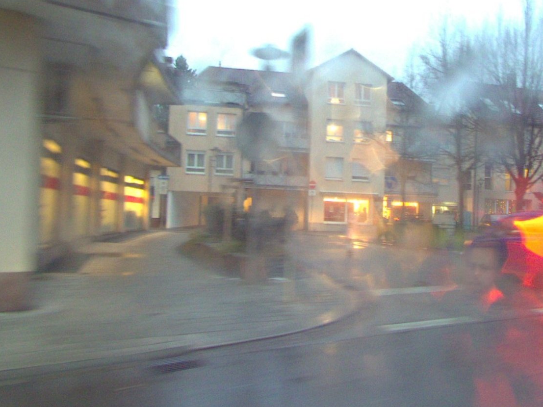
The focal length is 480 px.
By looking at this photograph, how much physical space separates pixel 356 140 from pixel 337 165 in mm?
2376

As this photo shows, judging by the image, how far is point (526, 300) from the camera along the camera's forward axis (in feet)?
24.9

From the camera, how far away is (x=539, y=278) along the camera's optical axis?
373 inches

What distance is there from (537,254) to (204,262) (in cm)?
692

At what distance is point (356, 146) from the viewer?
1409 inches

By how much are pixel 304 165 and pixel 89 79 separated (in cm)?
2790

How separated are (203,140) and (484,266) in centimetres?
2643

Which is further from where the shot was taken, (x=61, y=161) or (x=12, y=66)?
(x=61, y=161)

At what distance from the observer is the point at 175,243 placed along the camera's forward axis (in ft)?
52.3

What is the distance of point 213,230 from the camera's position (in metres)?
14.4

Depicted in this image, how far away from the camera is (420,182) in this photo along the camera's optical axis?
37.3m

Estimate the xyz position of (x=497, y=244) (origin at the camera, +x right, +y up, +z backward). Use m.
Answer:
(4.81, -0.84, -10.06)

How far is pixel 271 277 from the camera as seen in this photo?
938 centimetres

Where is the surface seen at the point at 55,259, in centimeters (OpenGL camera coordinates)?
(-465, -115, -1065)

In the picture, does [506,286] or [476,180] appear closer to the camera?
[506,286]

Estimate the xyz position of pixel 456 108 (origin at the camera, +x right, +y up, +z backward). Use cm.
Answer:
(703, 348, -1801)

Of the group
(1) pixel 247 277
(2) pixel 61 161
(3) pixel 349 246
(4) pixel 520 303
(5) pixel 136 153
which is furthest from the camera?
(5) pixel 136 153

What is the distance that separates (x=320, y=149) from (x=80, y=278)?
28405 millimetres

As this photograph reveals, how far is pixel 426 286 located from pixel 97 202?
1211 centimetres

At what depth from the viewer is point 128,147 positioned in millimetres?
20030

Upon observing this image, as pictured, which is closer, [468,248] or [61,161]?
[468,248]

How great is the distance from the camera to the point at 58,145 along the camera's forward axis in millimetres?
12918

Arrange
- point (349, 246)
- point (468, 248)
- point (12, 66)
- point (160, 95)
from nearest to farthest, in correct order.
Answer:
1. point (12, 66)
2. point (468, 248)
3. point (349, 246)
4. point (160, 95)
